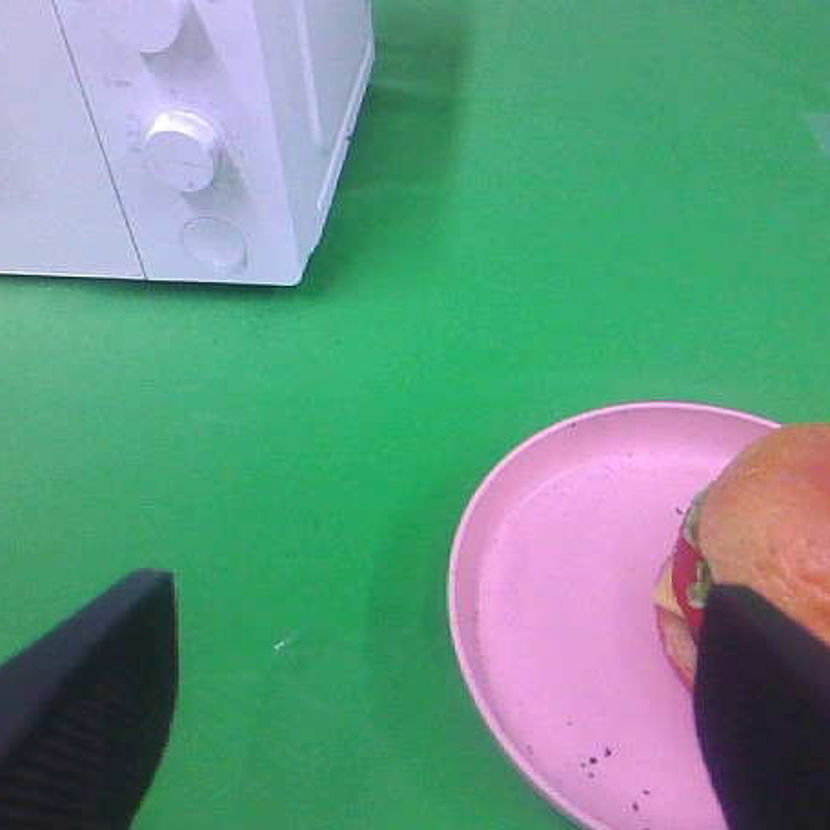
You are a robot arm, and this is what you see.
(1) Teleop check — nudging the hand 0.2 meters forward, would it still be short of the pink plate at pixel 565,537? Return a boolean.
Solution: True
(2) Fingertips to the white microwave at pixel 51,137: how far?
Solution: Approx. 0.433 meters
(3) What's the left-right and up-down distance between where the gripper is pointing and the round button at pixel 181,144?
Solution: Left by 0.121 meters, up by 0.031 meters
